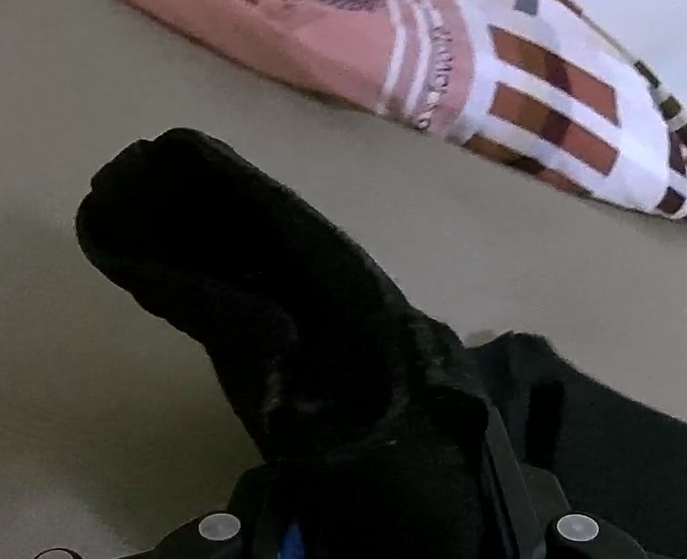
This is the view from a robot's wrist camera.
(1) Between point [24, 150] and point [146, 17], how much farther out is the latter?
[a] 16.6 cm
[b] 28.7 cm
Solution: a
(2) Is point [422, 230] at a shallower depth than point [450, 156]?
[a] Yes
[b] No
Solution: a
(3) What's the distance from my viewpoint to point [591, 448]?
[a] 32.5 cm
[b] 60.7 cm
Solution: a
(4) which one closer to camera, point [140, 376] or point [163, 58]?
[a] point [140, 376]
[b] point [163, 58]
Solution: a
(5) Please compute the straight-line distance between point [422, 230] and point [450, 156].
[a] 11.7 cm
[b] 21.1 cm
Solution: a
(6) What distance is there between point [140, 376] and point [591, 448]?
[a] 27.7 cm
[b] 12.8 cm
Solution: a
